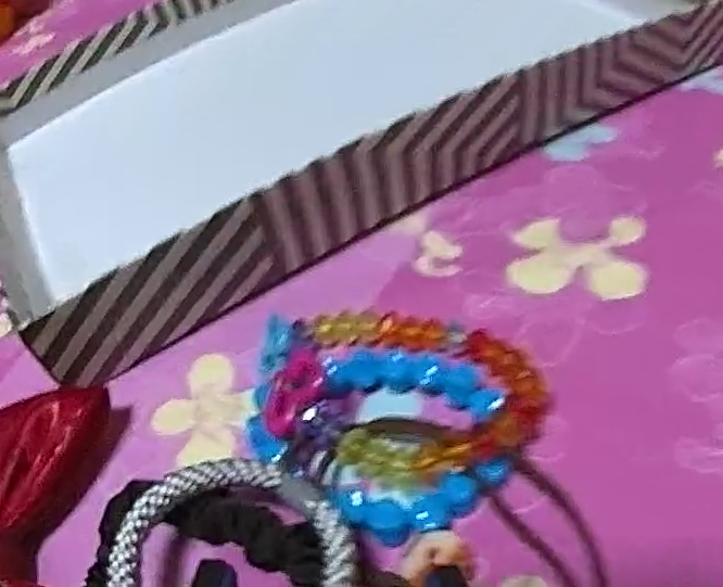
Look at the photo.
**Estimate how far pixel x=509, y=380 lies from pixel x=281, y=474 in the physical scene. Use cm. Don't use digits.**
Six centimetres.

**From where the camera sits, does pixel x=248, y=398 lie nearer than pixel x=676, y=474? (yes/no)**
No.

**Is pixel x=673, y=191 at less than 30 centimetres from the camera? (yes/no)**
Yes.

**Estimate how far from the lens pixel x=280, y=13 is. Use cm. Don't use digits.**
Thirty-eight centimetres.

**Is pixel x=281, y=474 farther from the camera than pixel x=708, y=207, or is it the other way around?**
Pixel x=708, y=207.

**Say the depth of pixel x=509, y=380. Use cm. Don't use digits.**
Sixteen centimetres.

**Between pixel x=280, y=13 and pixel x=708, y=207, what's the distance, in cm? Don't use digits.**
Twenty-eight centimetres.

